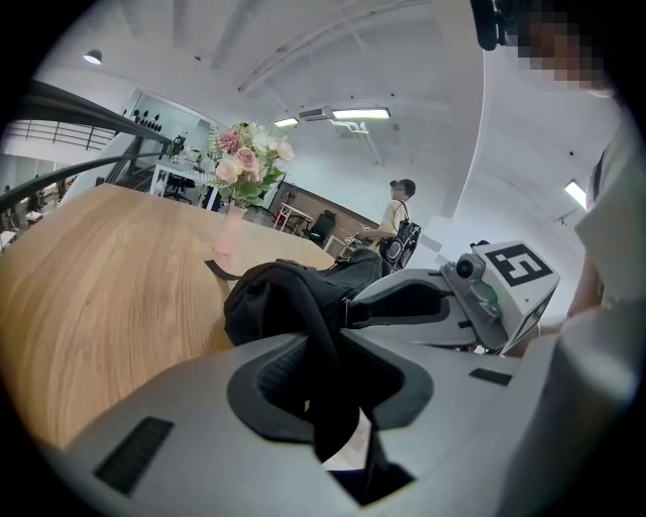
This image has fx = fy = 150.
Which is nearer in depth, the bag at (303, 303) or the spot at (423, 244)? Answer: The bag at (303, 303).
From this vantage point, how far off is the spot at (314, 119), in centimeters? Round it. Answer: 273 cm.
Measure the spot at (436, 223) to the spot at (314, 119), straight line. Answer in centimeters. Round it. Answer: 337 cm.
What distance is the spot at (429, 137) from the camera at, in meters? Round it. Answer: 1.94 m.
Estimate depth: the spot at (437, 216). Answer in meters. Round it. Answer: 2.38 m.
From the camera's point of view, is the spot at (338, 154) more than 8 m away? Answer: No.
